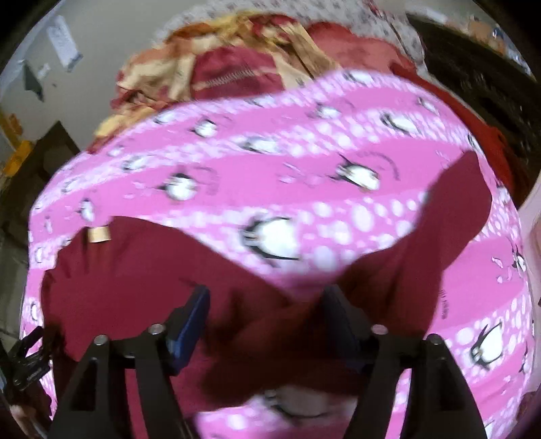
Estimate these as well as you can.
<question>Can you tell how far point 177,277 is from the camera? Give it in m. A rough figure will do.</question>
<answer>0.18 m</answer>
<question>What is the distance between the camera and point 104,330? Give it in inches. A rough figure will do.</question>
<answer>7 in</answer>
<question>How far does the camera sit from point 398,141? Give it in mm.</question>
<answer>187 mm</answer>
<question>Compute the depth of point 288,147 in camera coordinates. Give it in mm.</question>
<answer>241 mm</answer>
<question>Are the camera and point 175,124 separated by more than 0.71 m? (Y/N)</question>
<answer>N</answer>
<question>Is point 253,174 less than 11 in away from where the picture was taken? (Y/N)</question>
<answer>Y</answer>
